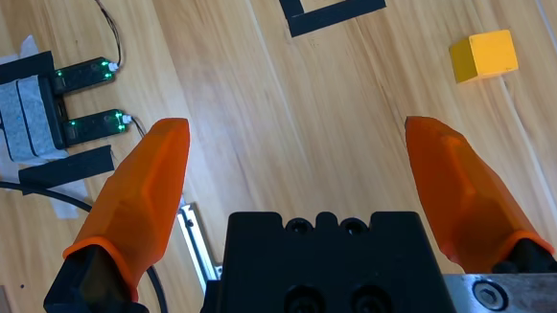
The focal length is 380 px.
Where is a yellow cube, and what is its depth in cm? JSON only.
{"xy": [487, 54], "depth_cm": 34.1}
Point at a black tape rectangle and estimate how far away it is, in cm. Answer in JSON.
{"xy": [304, 22], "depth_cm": 37.7}
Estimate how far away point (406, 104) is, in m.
0.374
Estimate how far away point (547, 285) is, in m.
0.076
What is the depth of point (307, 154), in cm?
36.6
